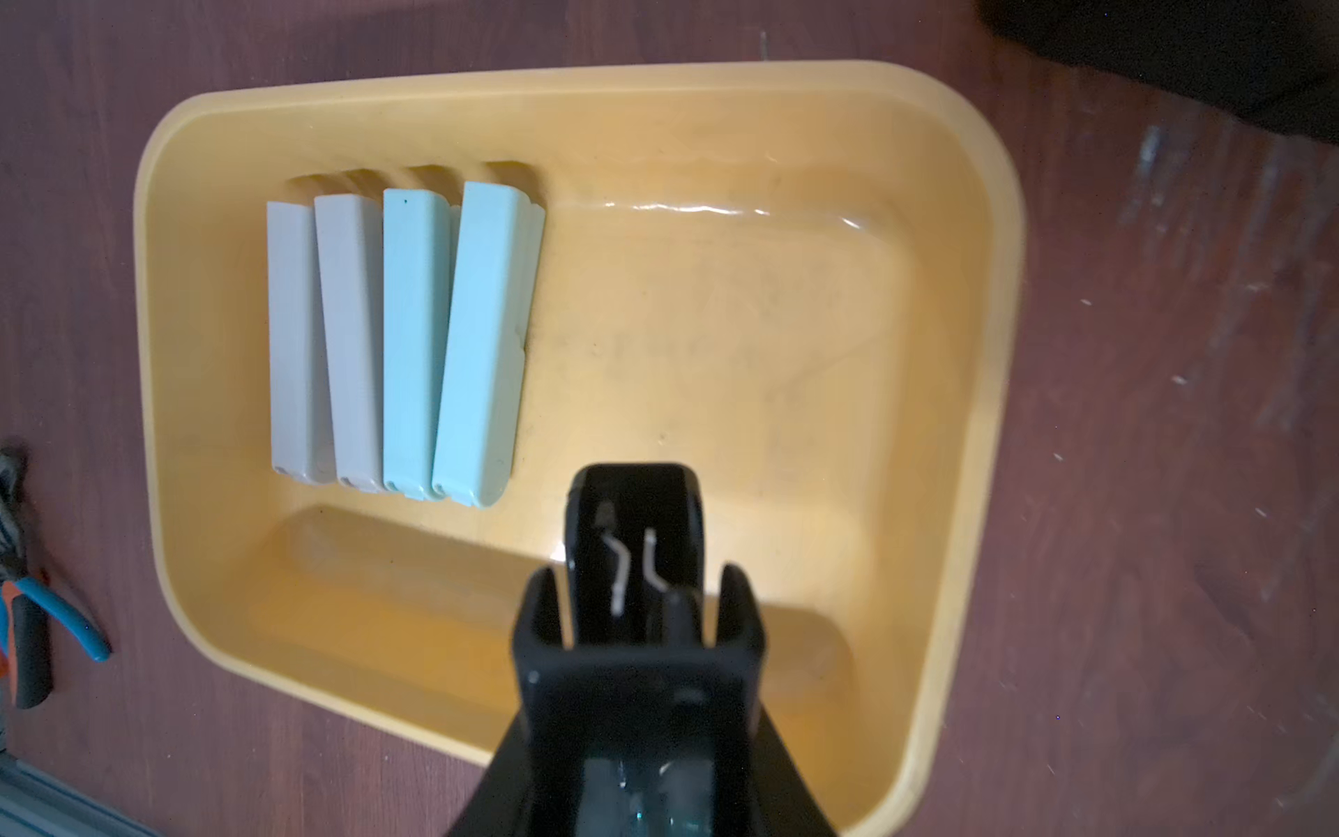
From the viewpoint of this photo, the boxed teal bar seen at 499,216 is 8 inches away.
